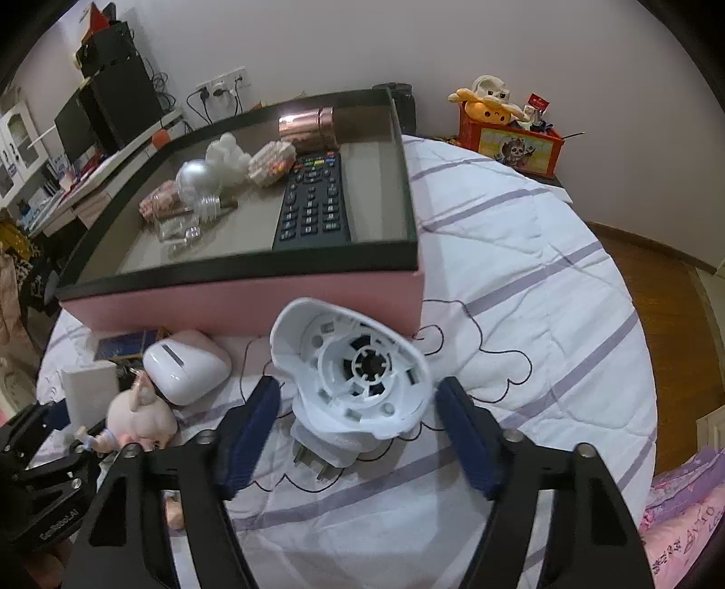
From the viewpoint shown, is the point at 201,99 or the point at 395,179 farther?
the point at 201,99

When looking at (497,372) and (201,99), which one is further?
(201,99)

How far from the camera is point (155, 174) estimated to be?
239 mm

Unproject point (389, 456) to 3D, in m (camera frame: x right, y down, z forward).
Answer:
(0.013, 0.060, 0.104)

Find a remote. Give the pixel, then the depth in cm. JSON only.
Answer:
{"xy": [315, 200], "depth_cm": 17.2}

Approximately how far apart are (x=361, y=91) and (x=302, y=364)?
0.26m

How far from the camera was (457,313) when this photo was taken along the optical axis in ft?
0.44

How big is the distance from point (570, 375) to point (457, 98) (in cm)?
84.6

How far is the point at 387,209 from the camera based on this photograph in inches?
7.09

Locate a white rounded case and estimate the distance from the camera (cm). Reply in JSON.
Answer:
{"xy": [186, 367], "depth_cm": 11.7}

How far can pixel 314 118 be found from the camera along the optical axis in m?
0.21

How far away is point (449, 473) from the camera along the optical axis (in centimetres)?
9.6

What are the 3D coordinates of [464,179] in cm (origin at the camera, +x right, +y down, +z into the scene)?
(8.6, -10.5, 19.4)

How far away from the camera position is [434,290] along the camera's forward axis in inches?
5.63

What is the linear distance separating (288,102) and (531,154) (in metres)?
0.80

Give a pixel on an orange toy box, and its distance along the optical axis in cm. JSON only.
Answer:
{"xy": [512, 141], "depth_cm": 63.3}

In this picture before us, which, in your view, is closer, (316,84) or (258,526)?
(258,526)

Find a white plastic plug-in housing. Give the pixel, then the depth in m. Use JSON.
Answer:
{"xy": [354, 372], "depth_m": 0.099}

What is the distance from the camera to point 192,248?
0.627 feet

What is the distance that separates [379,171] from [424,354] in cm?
16.1

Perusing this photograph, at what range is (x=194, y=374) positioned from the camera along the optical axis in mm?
118
